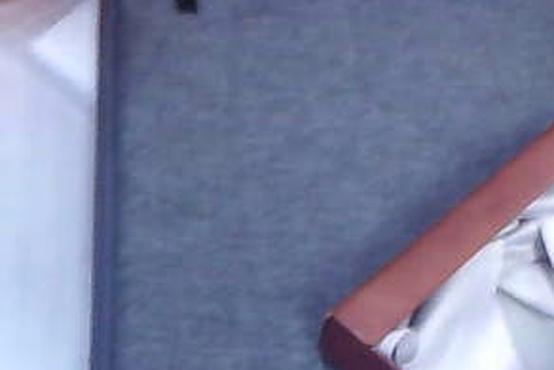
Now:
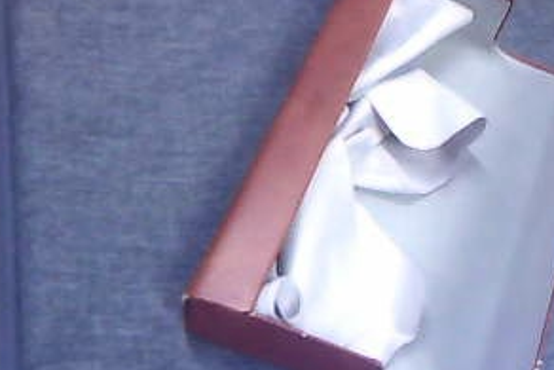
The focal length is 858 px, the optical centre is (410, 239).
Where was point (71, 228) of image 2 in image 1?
[158, 298]
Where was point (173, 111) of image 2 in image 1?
[250, 198]
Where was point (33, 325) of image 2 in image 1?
out of view
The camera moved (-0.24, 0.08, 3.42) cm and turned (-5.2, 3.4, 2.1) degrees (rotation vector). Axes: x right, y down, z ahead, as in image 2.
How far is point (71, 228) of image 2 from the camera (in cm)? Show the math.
In image 1: (158, 298)
Lens distortion: small
With the camera's turn undone = (158, 298) rotated by (5.2, -3.4, -2.1) degrees = (103, 231)
Shift in x = 103 - 71 = 32 px
Pixels from centre = 103 - 410 = -307 px
Depth = (focal length * move right - pixels from centre * move ahead) / shift = (858 * (-0.24) - (-307) * 3.42) / 32 = (-205.92 - (-1049.94)) / 32 = 844.02 / 32 = 26.4 cm
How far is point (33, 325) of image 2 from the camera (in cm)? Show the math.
In image 1: out of view, so can't triangulate
Depth ~ 24.9 cm
